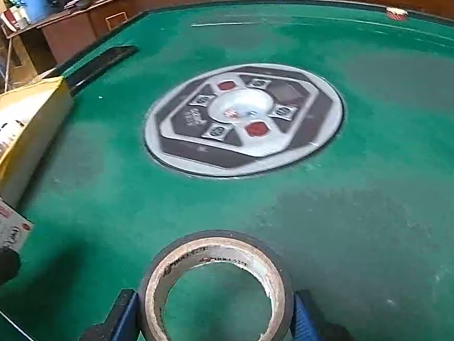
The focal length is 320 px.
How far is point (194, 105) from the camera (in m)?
0.311
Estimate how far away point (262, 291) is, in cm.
17.4
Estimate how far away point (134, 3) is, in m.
1.279
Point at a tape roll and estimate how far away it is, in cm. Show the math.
Pixel: (201, 248)
Opposite edges: (141, 305), (293, 302)
Size in pixels = √((293 - 141)² + (305 - 302)²) = 152 px
Real size ≈ 5.6 cm
Depth = focal length × real size / size in pixels = 320 × 5.6 / 152 = 11.8 cm
